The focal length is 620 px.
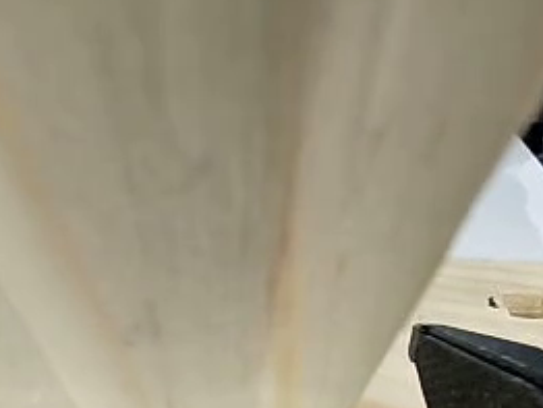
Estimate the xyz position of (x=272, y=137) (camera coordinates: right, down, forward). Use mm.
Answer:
(0, -5, 51)

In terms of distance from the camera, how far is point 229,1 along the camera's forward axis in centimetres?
4.6

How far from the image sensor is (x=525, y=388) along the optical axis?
0.07 metres

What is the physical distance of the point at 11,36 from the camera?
47 mm

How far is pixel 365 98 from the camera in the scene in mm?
51

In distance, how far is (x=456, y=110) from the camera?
0.185 feet

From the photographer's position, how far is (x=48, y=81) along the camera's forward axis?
0.161 ft

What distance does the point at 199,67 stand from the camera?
0.05 m

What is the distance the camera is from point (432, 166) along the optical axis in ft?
0.19

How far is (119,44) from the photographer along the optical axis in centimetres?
4.8
